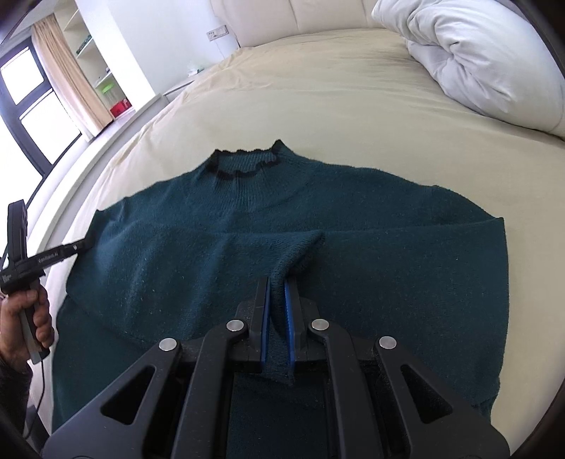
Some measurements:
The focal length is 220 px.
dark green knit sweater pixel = (176, 264)
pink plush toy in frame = False
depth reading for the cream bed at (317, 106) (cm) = 27.7
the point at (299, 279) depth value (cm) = 14.1
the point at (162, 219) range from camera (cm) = 21.7
